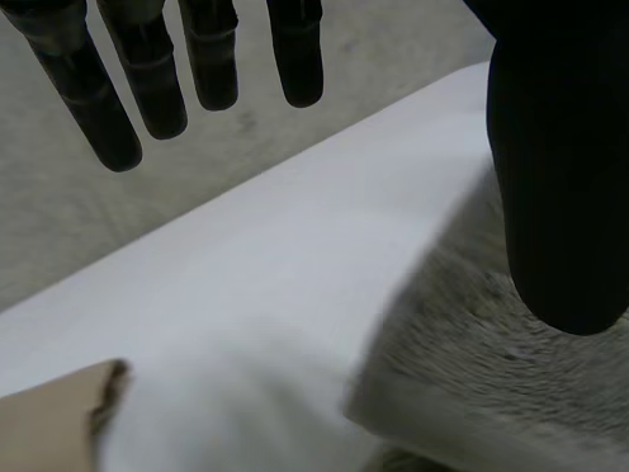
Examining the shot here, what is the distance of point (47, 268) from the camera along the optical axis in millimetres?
580

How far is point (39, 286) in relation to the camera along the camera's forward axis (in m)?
0.578

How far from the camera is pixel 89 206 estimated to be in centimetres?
59.4

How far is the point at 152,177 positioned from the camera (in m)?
0.625

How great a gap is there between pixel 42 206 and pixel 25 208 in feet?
0.057

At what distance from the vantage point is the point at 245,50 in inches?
26.14

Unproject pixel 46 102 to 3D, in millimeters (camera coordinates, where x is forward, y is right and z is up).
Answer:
(548, -297, 148)

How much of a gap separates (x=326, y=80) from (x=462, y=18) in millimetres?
298

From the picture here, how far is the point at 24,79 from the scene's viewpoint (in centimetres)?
53.2

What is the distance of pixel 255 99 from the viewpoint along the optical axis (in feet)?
2.241

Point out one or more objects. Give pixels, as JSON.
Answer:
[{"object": "towel", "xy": [530, 392]}]

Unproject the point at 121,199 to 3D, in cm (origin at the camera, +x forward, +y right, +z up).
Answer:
(61.2, -24.0, 4.4)

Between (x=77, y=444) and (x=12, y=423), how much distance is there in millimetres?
56

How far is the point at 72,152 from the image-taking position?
573mm
